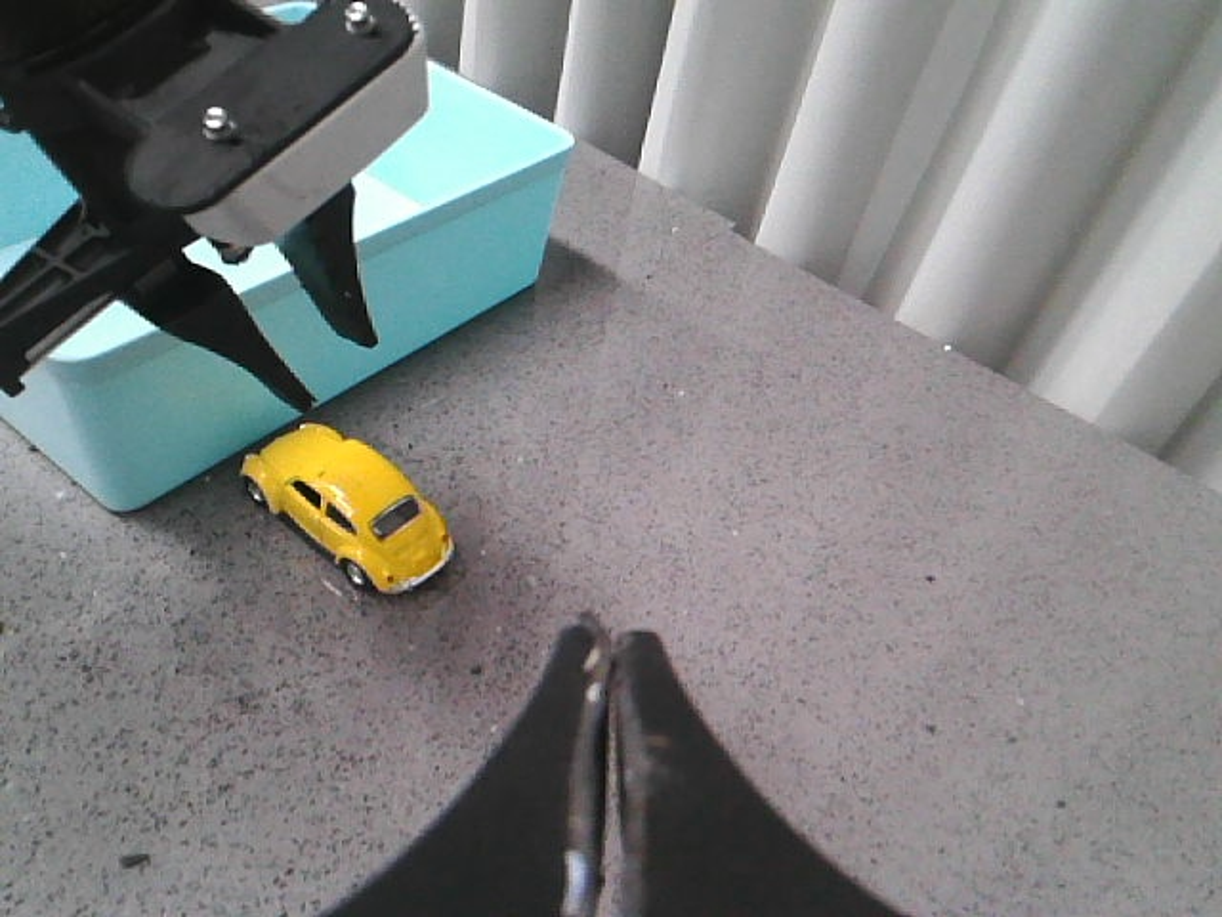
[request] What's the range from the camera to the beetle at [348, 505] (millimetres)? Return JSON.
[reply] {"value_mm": 408}
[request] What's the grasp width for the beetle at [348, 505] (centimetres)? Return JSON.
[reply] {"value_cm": 4.9}
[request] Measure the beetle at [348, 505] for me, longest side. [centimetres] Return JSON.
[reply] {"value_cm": 10.1}
